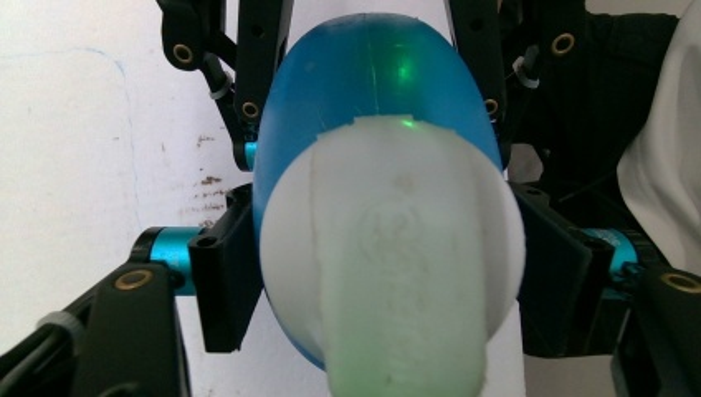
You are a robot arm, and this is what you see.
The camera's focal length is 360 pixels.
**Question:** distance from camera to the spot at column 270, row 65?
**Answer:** 11.1 centimeters or so.

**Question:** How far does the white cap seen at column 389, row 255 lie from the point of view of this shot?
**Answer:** I'd estimate 4.9 centimeters.

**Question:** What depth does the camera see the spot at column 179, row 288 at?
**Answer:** Estimated at 7.8 centimeters.

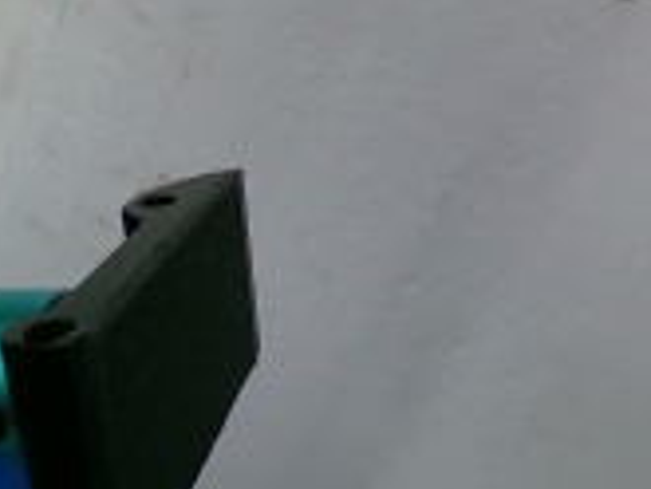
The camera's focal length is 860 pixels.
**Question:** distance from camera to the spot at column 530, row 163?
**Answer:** 22.9 centimeters or so.

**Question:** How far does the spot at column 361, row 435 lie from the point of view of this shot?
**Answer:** I'd estimate 26.1 centimeters.

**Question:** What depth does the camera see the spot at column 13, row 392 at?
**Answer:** Estimated at 7.5 centimeters.

